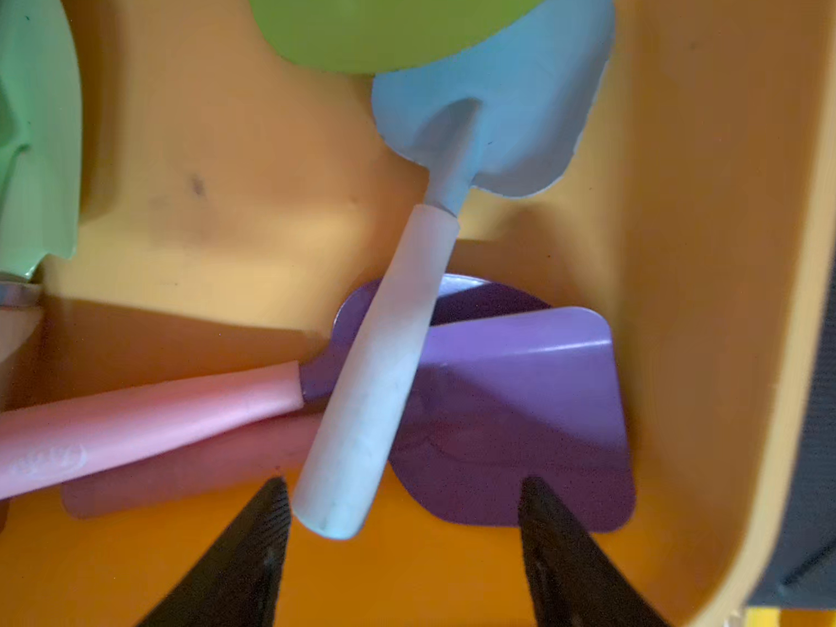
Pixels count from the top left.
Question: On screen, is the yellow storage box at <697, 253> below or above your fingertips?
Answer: Above.

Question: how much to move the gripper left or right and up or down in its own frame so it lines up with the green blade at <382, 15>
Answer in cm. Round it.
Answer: Left by 1 cm / up by 11 cm.

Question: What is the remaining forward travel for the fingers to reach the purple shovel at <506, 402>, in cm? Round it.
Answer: Around 4 cm.

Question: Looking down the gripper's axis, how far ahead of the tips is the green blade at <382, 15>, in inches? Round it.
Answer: Around 3 in.

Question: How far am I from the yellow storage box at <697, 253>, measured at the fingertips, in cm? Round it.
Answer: Around 10 cm.

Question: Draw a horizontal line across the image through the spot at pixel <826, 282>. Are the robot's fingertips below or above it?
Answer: Below.

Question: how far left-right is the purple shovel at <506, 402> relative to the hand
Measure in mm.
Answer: Right by 38 mm.

